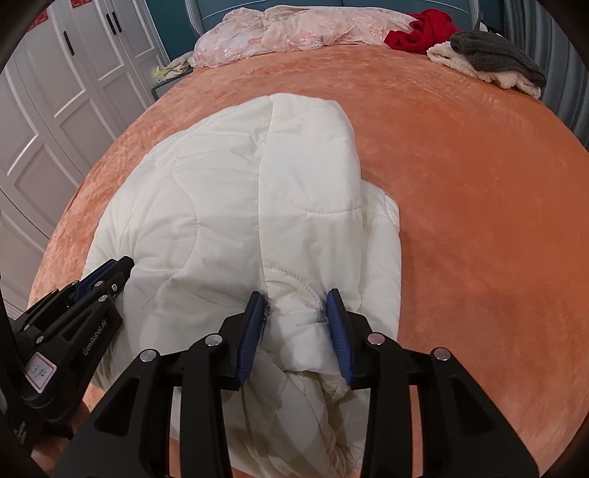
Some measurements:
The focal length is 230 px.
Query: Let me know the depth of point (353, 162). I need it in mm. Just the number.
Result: 127
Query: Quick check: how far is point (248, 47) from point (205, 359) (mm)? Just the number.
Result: 1159
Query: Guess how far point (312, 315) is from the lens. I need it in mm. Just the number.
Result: 107
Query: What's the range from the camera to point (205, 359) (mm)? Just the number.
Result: 63
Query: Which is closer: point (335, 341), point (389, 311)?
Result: point (335, 341)
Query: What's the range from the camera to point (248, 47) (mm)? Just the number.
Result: 745
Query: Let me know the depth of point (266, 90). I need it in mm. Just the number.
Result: 428
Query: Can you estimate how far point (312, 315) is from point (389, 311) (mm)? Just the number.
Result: 41
